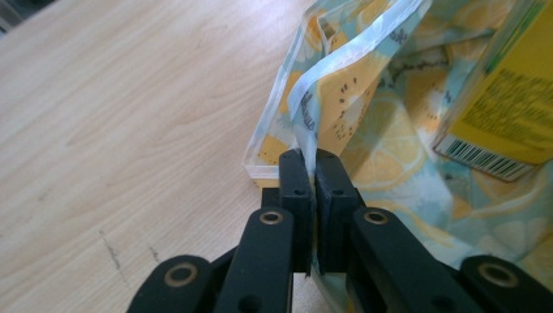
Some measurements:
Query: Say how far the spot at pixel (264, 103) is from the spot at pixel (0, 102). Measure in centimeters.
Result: 23.7
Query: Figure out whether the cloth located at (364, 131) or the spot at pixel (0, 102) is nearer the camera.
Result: cloth located at (364, 131)
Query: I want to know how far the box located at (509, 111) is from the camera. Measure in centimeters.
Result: 11.2
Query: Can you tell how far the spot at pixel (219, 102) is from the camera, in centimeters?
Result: 20.5
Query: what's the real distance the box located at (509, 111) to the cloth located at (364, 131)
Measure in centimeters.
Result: 7.4
